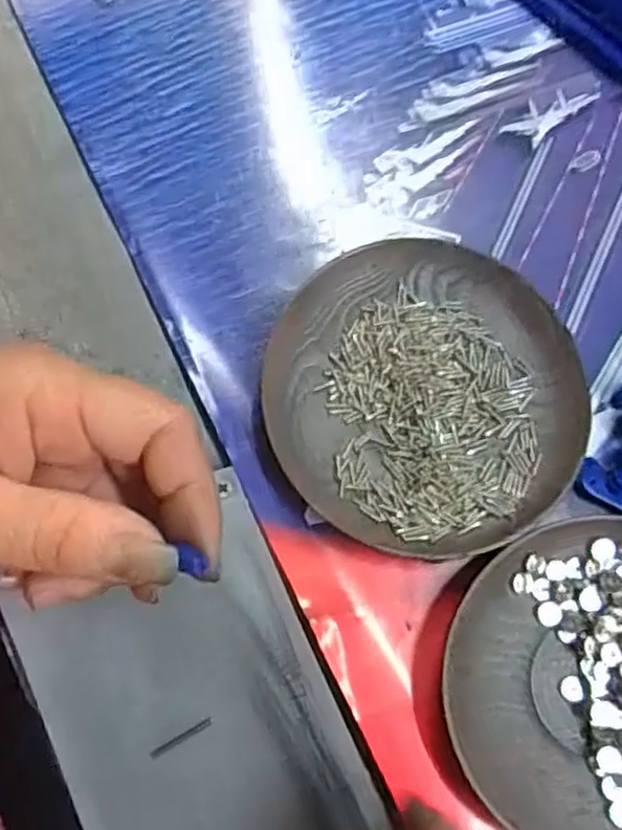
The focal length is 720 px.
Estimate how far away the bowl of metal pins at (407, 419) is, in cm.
27.0
